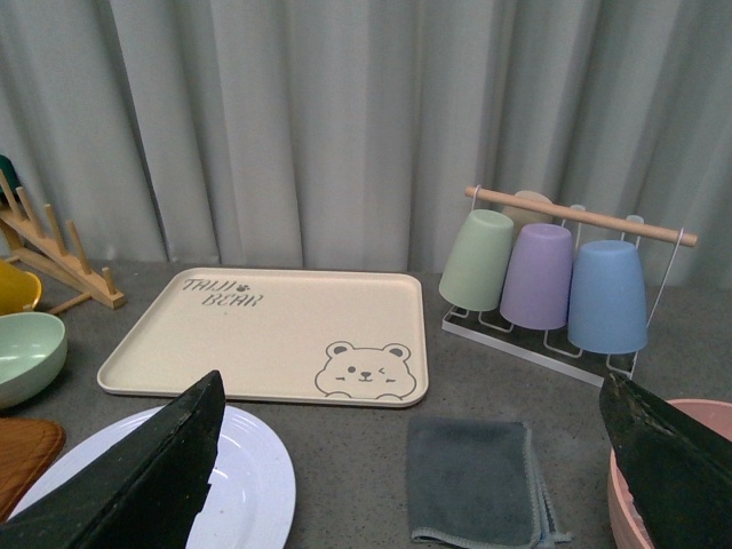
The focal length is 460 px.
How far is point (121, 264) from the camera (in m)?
0.785
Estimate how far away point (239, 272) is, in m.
0.753
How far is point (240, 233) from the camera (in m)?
0.740
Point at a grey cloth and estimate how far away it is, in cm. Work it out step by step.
Pixel: (476, 491)
Endpoints: (407, 482), (543, 482)
Span in pixels = 543 - 407 = 136 px
Actual span ~ 12.3 cm
Distance from the camera = focal length * actual span / span in pixels = 460 * 12.3 / 136 = 41.6 cm
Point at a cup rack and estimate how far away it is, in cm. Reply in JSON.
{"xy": [547, 349], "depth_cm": 57.9}
